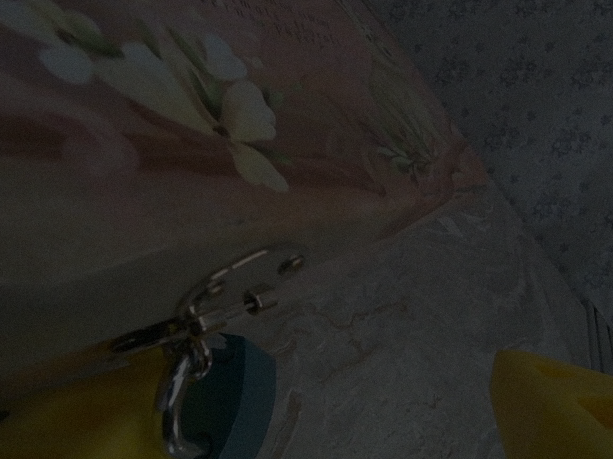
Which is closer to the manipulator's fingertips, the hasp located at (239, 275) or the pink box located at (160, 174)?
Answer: The hasp
